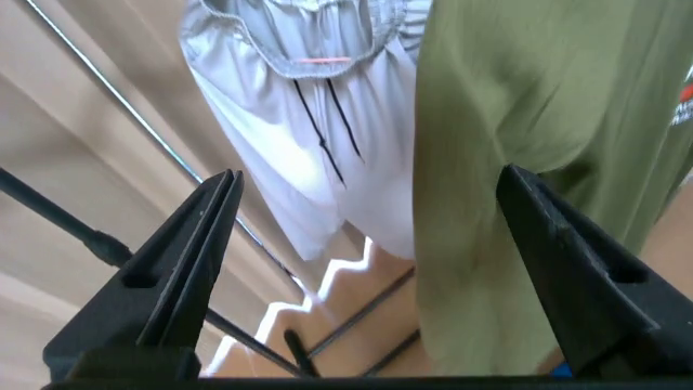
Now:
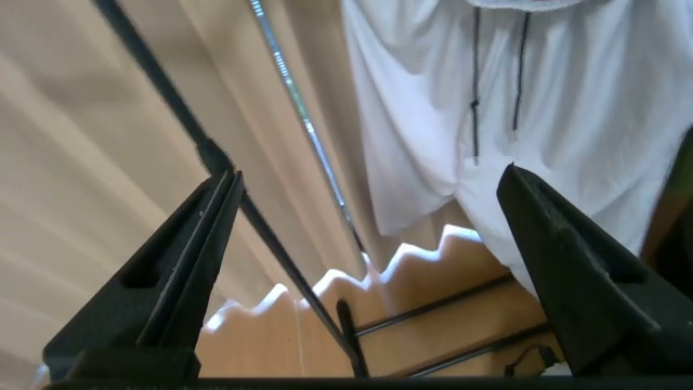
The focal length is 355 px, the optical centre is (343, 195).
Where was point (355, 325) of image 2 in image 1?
[306, 348]
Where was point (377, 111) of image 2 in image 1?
[257, 158]
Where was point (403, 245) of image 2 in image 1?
[332, 262]
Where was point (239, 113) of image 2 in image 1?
[133, 188]
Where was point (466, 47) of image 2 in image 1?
[298, 100]
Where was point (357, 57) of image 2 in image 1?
[224, 120]
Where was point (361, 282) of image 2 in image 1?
[302, 306]
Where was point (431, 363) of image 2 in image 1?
[378, 361]
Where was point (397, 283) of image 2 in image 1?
[335, 297]
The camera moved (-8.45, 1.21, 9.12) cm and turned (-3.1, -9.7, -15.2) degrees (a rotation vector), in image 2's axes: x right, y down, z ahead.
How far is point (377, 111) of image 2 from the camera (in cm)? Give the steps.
Same point in image 1: (257, 158)
Lens distortion: small
Corrected for the turn = (257, 158) rotated by (3.1, 9.7, 15.2) degrees = (332, 127)
Disparity in x = 332 − 377 = -45 px
Pixels from centre = 332 − 343 = -11 px
Depth = (focal length × move right − pixels from centre × move ahead) ÷ disparity = (355 × (-8.45) − (-11) × 9.12) ÷ (-45) = (-2999.75 − (-100.32)) ÷ (-45) = -2899.43 ÷ (-45) = 64.4 cm
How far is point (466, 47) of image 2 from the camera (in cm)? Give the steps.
Same point in image 1: (298, 100)
Lens distortion: small
Corrected for the turn = (298, 100) rotated by (3.1, 9.7, 15.2) degrees = (387, 79)
Disparity in x = 387 − 466 = -79 px
Pixels from centre = 387 − 343 = 44 px
Depth = (focal length × move right − pixels from centre × move ahead) ÷ disparity = (355 × (-8.45) − 44 × 9.12) ÷ (-79) = (-2999.75 − 401.28) ÷ (-79) = -3401.03 ÷ (-79) = 43.1 cm
